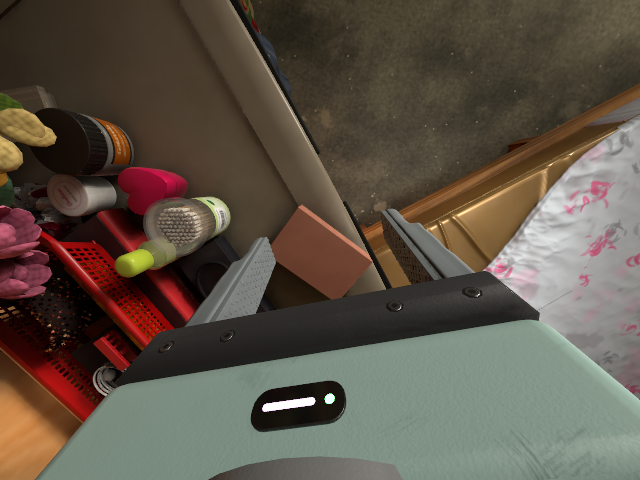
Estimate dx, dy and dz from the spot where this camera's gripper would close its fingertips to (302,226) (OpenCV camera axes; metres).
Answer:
(-0.025, -0.015, 0.098)

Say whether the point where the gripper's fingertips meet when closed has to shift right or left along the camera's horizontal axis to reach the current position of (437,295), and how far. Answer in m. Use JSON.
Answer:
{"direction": "right", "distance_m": 0.028}

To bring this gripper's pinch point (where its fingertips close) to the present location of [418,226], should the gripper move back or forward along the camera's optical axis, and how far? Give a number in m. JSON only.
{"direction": "back", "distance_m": 0.051}

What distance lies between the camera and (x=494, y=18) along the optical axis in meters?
1.069

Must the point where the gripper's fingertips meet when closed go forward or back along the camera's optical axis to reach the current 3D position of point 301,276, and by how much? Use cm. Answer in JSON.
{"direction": "forward", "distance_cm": 11.6}

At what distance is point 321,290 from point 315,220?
92 millimetres

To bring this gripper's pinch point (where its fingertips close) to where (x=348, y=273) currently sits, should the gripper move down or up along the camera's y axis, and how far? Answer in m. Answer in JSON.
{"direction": "down", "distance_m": 0.044}

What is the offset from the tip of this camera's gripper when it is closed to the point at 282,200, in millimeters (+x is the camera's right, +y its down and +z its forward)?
(-53, -50, 121)

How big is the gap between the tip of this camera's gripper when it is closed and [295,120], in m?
0.173

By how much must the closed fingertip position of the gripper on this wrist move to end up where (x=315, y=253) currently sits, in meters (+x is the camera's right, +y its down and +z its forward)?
(-0.010, 0.018, 0.107)

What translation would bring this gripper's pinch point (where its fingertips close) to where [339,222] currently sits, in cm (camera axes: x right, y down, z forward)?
(2.1, -2.1, 12.4)

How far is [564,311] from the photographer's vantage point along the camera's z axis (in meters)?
0.912

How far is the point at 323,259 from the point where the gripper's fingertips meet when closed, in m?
0.111

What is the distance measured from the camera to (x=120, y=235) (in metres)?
0.287

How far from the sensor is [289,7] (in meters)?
1.077

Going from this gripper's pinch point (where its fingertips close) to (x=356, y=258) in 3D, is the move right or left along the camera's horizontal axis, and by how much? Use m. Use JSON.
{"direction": "right", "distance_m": 0.041}

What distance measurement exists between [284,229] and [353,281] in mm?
108

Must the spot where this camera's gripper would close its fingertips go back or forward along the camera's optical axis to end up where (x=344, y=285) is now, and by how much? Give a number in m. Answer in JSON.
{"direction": "forward", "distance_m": 0.116}

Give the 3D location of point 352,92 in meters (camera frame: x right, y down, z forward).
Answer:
(0.159, -0.723, 1.157)

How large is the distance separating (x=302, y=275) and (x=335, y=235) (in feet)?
0.221
